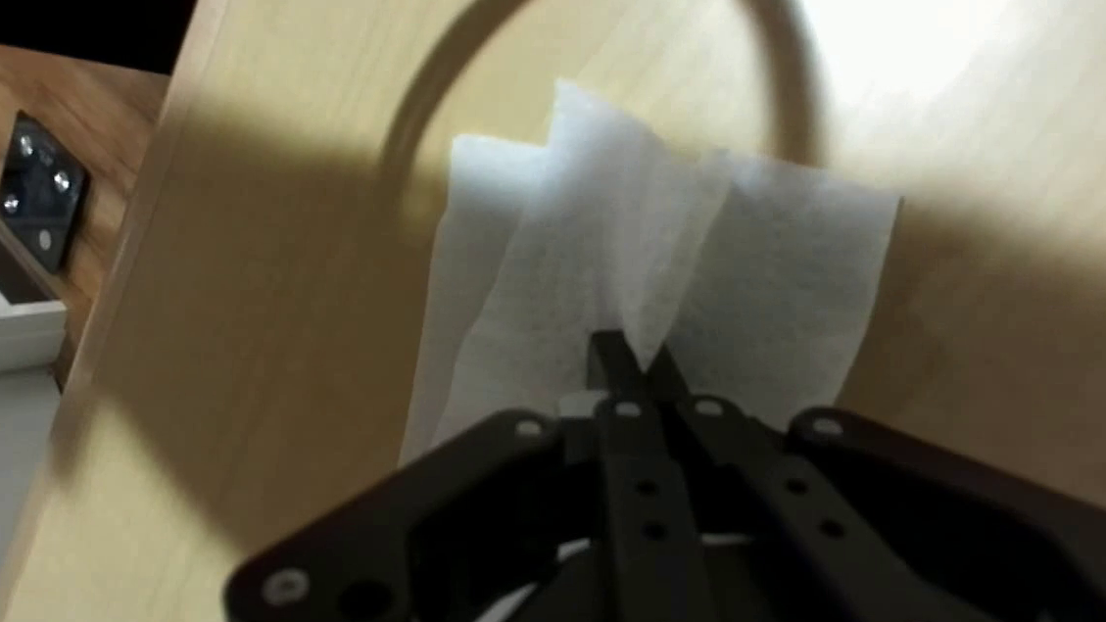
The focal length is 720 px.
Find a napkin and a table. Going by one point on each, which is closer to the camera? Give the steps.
Napkin: at (577, 255), depth ~ 17.8 cm
Table: at (303, 341), depth ~ 23.8 cm
Compare the depths: 17.8 < 23.8
Closer to the camera: napkin
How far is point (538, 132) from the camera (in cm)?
18.8
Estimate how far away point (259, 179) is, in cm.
24.2
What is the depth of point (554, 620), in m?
0.083
